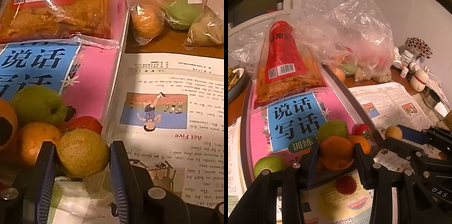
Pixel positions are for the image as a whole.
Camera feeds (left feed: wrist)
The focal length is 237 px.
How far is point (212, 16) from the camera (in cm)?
24.2
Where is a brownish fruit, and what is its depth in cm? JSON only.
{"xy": [83, 152], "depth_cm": 10.8}
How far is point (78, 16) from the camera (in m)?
0.277
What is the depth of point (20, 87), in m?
0.254
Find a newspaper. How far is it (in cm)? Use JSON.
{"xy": [222, 126], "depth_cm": 18.4}
